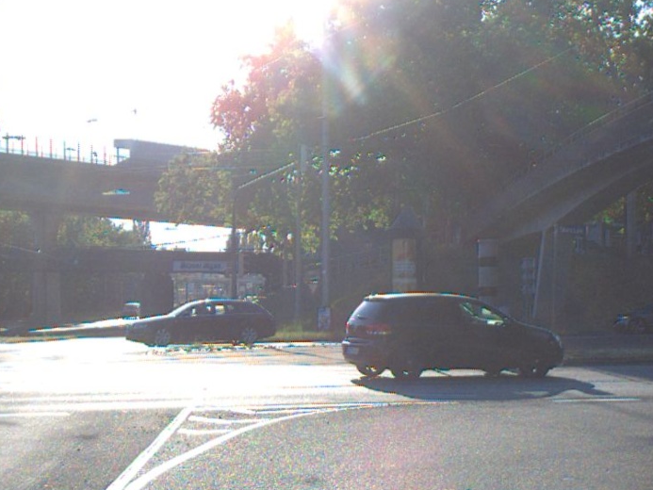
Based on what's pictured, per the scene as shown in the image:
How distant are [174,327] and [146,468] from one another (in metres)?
35.5

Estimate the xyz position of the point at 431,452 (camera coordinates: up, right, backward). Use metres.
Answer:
(-1.94, 1.03, -14.82)

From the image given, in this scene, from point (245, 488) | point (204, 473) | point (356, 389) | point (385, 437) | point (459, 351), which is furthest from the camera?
point (459, 351)

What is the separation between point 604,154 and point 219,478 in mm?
45151

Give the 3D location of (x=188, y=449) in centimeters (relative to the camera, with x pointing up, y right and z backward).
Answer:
(-193, -137, -1507)

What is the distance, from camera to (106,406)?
20.6 metres

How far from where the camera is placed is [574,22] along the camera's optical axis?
73.2 m

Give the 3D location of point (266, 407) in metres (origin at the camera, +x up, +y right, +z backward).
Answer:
(-2.09, -0.82, -20.49)

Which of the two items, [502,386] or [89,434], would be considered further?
[502,386]

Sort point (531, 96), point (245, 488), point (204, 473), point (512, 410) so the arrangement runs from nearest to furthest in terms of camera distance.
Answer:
point (245, 488)
point (204, 473)
point (512, 410)
point (531, 96)

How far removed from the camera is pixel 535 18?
7268cm

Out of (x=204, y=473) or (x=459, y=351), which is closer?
(x=204, y=473)

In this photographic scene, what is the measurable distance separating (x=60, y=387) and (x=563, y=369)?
406 inches

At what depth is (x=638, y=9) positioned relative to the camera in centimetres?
7327

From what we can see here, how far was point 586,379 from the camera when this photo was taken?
27069 mm

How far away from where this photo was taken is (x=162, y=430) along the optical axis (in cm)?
1728

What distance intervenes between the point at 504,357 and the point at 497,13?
52.4 metres

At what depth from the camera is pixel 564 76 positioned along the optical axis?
7682 centimetres

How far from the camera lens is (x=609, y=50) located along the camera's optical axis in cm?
7335

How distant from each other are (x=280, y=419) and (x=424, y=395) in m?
4.93

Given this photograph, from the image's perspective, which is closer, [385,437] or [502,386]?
[385,437]

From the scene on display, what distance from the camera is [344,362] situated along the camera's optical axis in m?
26.4

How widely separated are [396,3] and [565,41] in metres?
9.80
